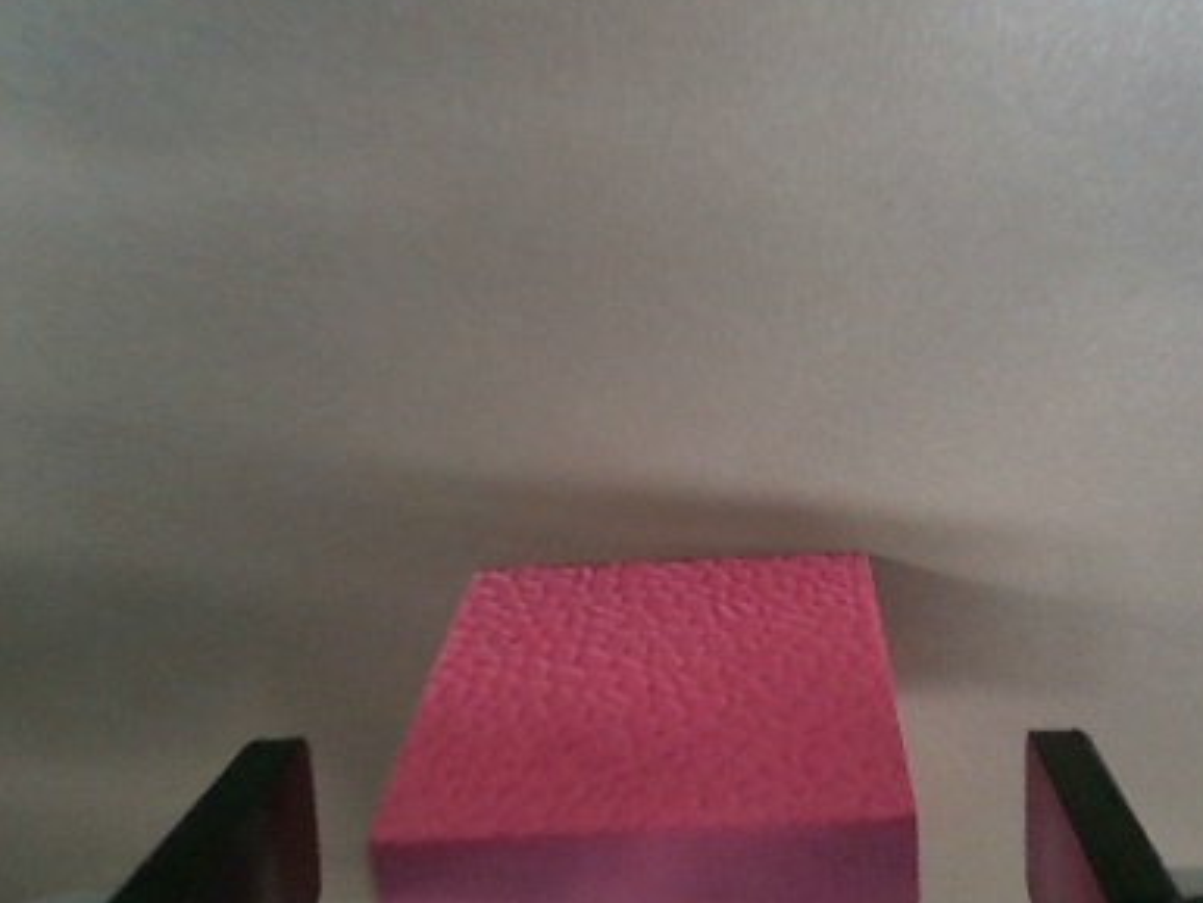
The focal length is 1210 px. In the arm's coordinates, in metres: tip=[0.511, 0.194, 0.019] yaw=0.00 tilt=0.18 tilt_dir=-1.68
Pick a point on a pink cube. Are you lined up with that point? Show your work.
Pink cube: at (645, 851)
Spot straight below the gripper: (675, 751)
Error right in the picture ≈ 0.000 m
Error up in the picture ≈ 0.010 m (measured parallel to the ground, though from here the point appears below the landing spot)
Picture right, in the arm's axes = (cos(yaw), sin(yaw)) = (cos(0.00), sin(0.00)) = (1.000, 0.000)
Picture up, in the arm's axes = (-sin(yaw), cos(yaw)) = (0.000, 1.000)
Move = error right · picture right + error up · picture up = 0.000 · (1.000, 0.000) + 0.010 · (0.000, 1.000) = (0.000, 0.010) m
Goal = tip + move = (0.511, 0.194) + (0.000, 0.010) = (0.511, 0.204) m
Distance to move = √(0.000² + 0.010²) = 0.010 m
Lined up (within 0.02 m)? 0.010 < 0.02, so yes
